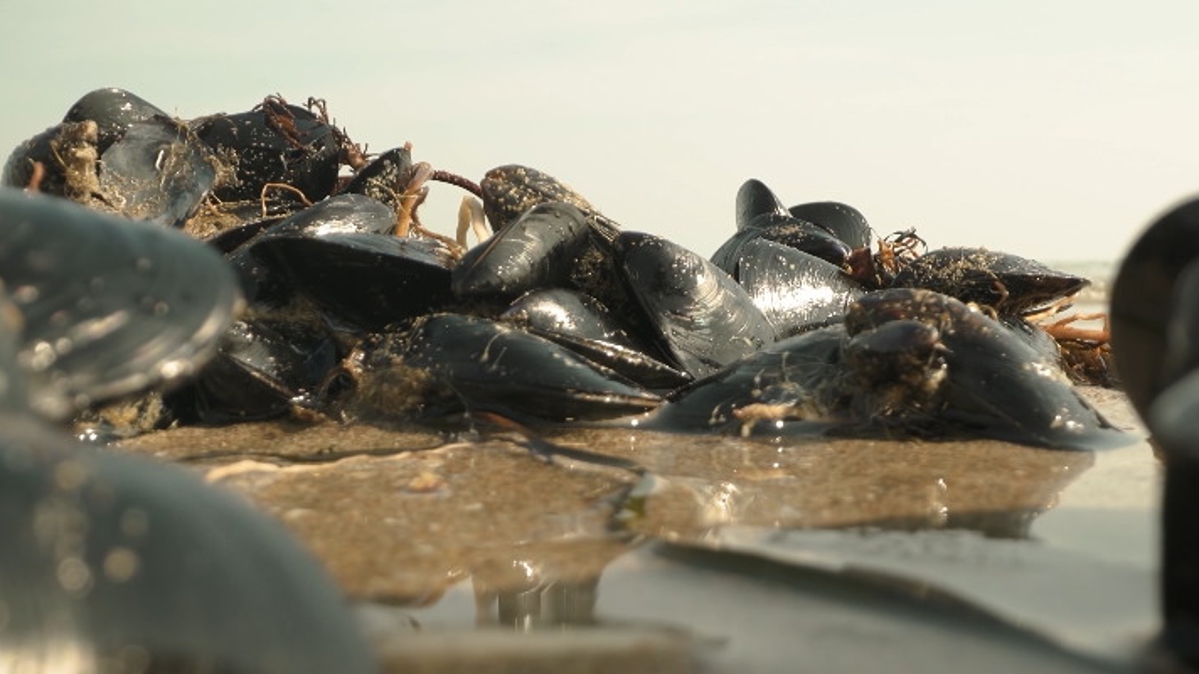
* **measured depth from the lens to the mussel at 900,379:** 22.2 centimetres
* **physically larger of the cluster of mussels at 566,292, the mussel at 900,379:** the cluster of mussels
